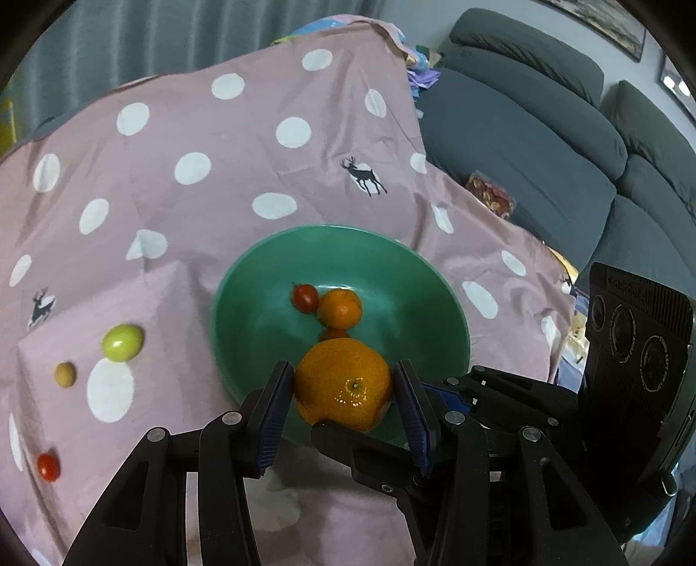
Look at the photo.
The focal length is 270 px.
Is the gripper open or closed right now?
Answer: Partly open, closed around a fruit
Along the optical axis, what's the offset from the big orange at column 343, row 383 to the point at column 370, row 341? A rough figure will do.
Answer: 0.17m
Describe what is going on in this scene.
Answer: A black gripper is holding an orange over a green bowl that has a few smaller fruits in it. The bowl sits on a pinkish cloth with white spots, and three more small fruits lie on the cloth to its left. A dark grey-blue sofa is in the background.
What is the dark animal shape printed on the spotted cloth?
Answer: A deer with antlers
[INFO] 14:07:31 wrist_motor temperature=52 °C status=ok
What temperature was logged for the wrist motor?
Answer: 52 °C
